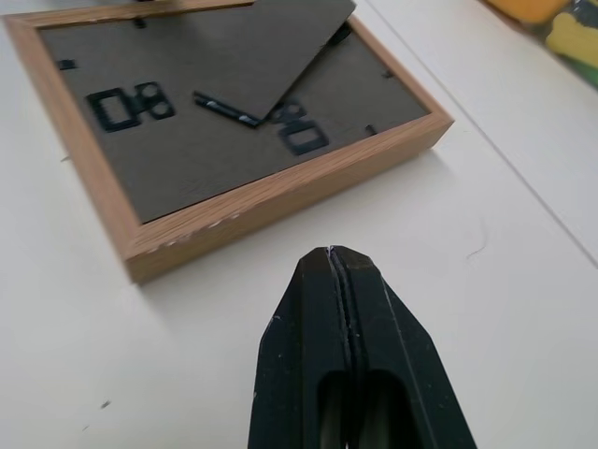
measured depth of the point at (x=201, y=117): 151 millimetres.
the point at (x=200, y=309) camera range: 141 millimetres.
more distant: the point at (x=340, y=195) or the point at (x=260, y=130): The point at (x=340, y=195).
camera depth of the point at (x=81, y=226): 145 millimetres.
camera-to-point at (x=138, y=94) distance: 149 millimetres.
the point at (x=173, y=377) depth from viewpoint: 127 millimetres.
